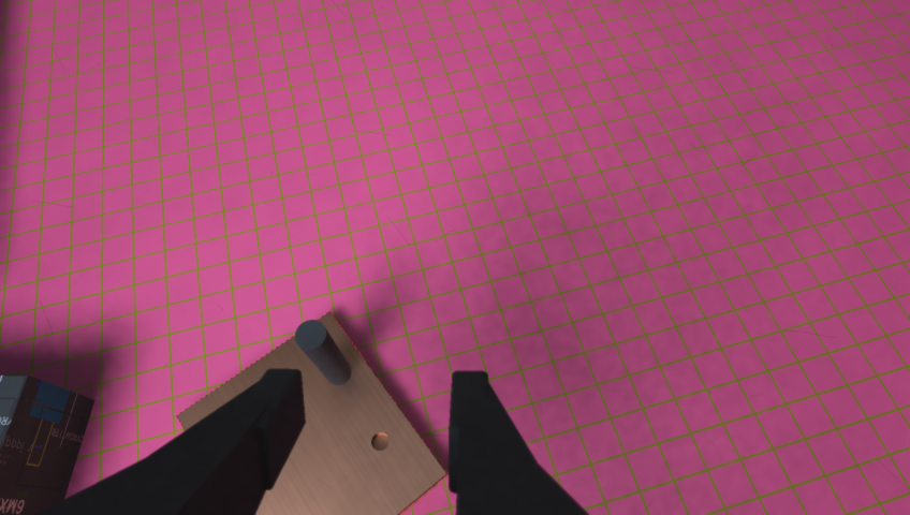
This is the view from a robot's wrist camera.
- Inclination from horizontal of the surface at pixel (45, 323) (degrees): 0 degrees
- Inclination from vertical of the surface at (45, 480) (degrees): 0 degrees
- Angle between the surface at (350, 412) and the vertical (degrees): 90 degrees
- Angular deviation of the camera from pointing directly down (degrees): 27 degrees
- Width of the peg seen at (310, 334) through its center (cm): 1 cm
